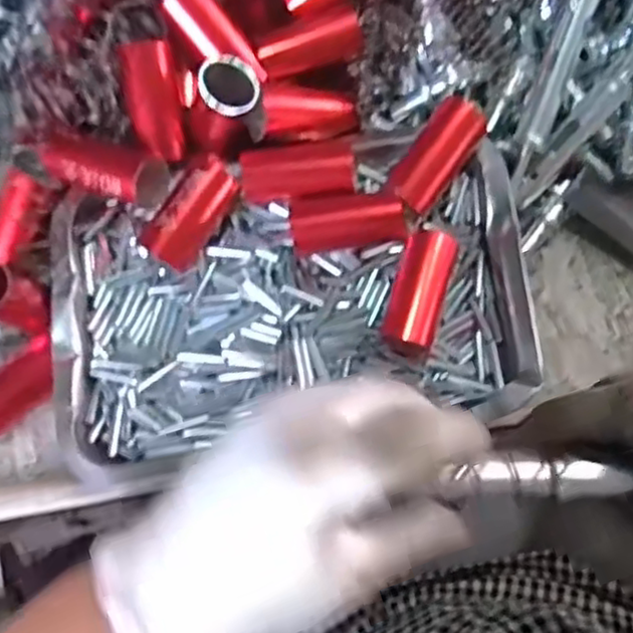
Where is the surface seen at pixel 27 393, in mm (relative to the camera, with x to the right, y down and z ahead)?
(-161, 46, 419)

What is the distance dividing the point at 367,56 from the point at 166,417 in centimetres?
23.6

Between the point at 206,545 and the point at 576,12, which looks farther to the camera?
the point at 576,12

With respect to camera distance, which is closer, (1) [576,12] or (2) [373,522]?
(2) [373,522]

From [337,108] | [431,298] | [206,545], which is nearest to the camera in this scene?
[206,545]

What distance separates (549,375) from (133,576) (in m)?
0.246

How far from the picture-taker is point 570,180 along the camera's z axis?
394mm

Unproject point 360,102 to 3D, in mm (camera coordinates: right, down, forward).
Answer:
(29, -125, 422)

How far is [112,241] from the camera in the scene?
1.385 feet

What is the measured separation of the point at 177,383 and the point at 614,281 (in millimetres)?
256

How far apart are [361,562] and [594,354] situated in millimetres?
212

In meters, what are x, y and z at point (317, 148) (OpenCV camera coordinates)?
(0.003, -0.095, 0.410)

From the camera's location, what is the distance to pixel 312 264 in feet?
1.333

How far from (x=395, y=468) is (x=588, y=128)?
0.253m

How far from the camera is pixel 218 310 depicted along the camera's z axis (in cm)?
40.3

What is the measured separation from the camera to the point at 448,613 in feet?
1.358

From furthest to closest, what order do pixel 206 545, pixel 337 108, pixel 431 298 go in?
pixel 337 108, pixel 431 298, pixel 206 545

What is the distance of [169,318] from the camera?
408 mm

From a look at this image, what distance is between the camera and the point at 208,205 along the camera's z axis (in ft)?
1.287

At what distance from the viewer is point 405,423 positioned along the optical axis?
0.229 m

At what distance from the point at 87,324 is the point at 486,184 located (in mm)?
237

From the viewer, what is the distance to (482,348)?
371 millimetres

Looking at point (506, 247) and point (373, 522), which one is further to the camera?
point (506, 247)
